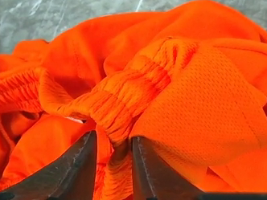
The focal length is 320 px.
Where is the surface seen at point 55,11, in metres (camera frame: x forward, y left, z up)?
(0.341, 0.085, 0.096)

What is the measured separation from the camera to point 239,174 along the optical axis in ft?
0.828

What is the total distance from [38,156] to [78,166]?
0.679ft

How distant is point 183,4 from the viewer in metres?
0.281

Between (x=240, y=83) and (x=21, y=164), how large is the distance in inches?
8.87

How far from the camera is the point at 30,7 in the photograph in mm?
349

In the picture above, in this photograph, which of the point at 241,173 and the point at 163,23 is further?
the point at 163,23

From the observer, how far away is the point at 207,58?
6.16 inches

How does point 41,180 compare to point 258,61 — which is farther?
point 258,61

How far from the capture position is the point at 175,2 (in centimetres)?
30.6

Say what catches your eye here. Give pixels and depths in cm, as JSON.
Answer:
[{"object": "shorts", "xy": [207, 102], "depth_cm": 15.5}]

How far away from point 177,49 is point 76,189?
9.4cm

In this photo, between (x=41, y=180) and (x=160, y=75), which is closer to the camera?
(x=41, y=180)

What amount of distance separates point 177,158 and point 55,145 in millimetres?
167

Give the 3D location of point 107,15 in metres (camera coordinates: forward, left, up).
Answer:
(0.325, 0.027, 0.088)

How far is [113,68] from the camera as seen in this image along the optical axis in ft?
0.943

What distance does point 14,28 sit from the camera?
35.6 cm

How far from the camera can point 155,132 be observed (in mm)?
151
